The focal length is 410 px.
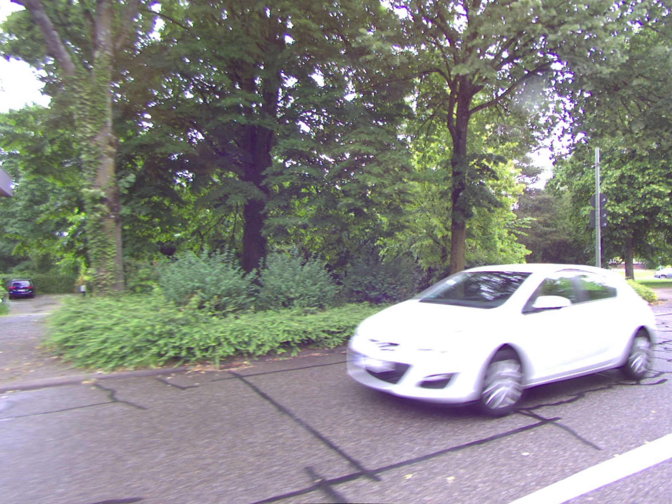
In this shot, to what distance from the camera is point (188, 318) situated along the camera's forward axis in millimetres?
6610

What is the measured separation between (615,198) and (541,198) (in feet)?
42.1

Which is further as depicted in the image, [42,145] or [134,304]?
[42,145]

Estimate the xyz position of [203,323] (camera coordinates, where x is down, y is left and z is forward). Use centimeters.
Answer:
(109, 210, 664)

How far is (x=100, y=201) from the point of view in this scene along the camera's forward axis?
702 cm

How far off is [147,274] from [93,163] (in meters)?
2.50

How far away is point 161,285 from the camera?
25.2 ft

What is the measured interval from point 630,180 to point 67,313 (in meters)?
28.9

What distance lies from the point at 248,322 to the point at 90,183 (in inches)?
137

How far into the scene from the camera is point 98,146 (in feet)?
23.0

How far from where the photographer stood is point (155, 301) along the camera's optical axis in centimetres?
646

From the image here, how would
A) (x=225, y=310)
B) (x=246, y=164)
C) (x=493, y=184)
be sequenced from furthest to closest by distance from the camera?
(x=493, y=184) → (x=246, y=164) → (x=225, y=310)

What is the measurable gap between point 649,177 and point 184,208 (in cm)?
2606

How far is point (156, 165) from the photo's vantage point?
35.8ft

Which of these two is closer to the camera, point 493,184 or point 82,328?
point 82,328

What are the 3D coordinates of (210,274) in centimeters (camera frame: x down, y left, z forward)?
(38, 225, 748)

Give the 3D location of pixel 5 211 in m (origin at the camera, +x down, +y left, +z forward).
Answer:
(-3.52, 30.13, 38.70)

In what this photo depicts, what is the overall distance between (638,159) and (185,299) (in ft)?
92.1

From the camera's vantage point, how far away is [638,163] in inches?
964

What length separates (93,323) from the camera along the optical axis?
253 inches

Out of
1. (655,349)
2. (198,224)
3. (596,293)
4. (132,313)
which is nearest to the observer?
(596,293)

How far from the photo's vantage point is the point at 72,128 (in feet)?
23.0

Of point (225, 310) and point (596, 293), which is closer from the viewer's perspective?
point (596, 293)
